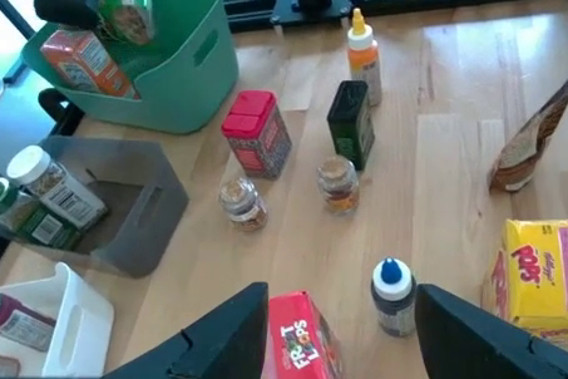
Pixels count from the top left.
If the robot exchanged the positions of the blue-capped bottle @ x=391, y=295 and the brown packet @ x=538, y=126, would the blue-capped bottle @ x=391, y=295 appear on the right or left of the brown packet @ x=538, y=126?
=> right
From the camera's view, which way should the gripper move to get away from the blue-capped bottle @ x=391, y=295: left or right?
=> left
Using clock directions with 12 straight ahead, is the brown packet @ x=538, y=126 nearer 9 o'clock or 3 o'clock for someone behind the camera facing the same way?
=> 3 o'clock
